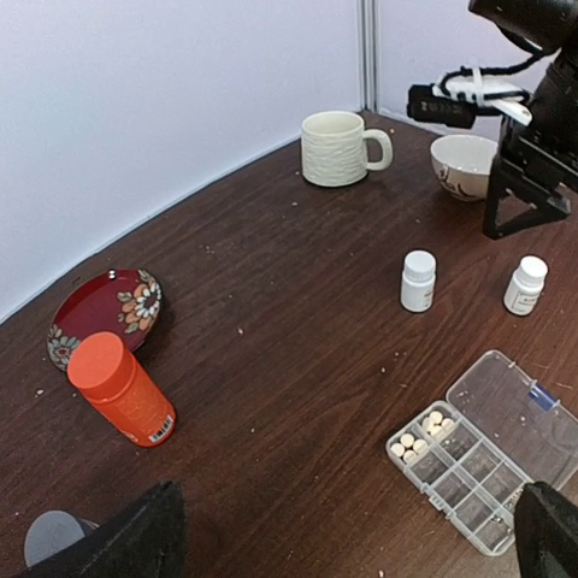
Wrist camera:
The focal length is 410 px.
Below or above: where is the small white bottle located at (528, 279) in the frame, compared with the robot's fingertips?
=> Above.
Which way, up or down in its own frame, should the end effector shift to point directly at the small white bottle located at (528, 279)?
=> Down.
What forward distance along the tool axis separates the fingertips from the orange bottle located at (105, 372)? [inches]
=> 5.7 inches.
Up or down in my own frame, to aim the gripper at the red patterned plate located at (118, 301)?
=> Down.
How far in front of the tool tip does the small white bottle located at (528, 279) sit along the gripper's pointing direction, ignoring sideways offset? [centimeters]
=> 28.4 centimeters.
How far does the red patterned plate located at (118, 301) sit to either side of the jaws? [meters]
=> Left 0.281 meters.
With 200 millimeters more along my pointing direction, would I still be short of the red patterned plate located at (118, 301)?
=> Yes.
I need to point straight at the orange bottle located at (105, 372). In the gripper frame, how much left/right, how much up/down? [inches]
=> Left 7.0 inches, down 2.5 inches.
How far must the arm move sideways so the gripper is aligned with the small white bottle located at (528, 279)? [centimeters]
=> Right 17.1 centimeters.
